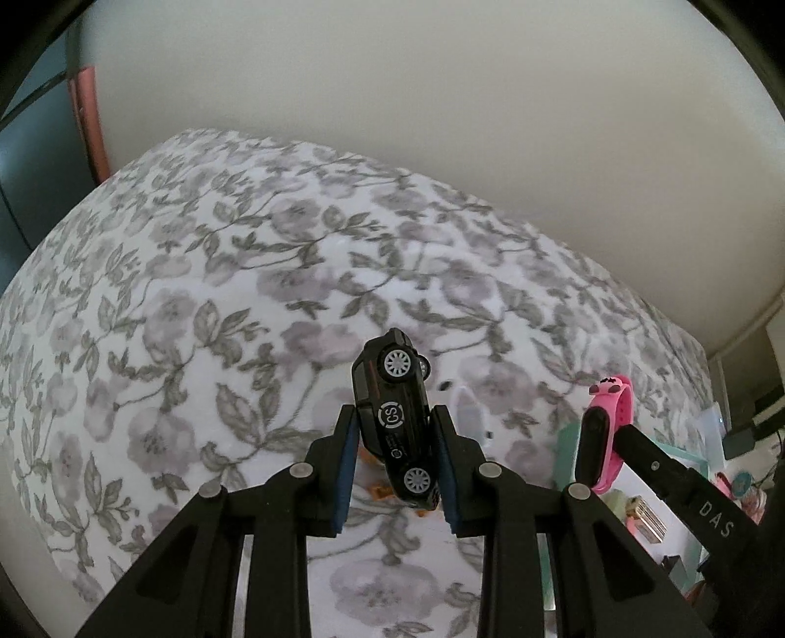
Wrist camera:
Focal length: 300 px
Input: From the camera, how far is the black toy car near column 388, row 373, in cm? No need to be exact.
Output: 11 cm
Input: Exceeds 1 cm in width: the black toy car near column 388, row 373?
Output: Yes
Input: What's the depth of the pink watch near column 614, row 415 in this frame, in cm? No need to be exact.
Output: 12 cm
